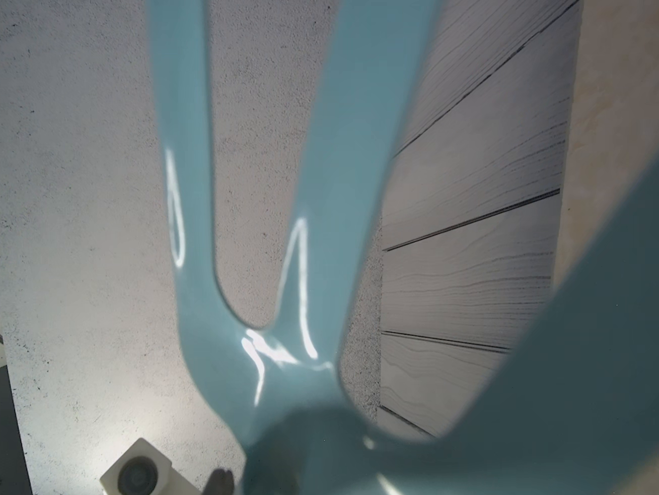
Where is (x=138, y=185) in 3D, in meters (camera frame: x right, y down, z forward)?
(-0.340, -0.102, 0.559)

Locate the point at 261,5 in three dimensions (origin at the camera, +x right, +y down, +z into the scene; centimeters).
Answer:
(-11.5, -36.0, 56.8)

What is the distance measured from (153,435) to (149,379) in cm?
10.5

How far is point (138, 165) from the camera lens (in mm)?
558

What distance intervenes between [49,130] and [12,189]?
0.128 m

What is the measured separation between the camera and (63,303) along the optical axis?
0.559 meters

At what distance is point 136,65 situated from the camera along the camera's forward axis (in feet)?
1.811

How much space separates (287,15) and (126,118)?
31.2cm

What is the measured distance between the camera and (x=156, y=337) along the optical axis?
57.1 cm

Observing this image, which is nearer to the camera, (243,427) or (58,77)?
(243,427)

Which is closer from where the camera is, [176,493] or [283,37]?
[176,493]

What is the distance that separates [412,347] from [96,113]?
666mm

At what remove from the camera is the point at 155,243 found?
1.852 ft

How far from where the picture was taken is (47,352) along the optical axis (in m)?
0.562

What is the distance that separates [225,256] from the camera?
574 mm

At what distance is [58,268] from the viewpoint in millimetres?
556

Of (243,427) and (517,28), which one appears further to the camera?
(517,28)

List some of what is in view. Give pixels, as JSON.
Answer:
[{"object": "prongs", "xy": [262, 366]}]
